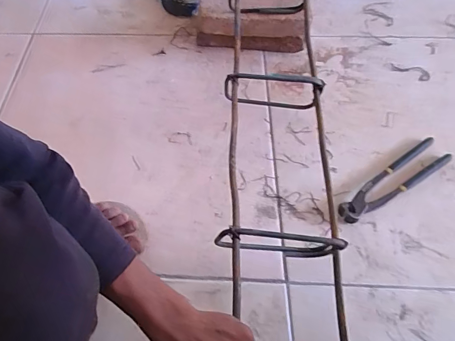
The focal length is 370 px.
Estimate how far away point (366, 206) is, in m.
0.570
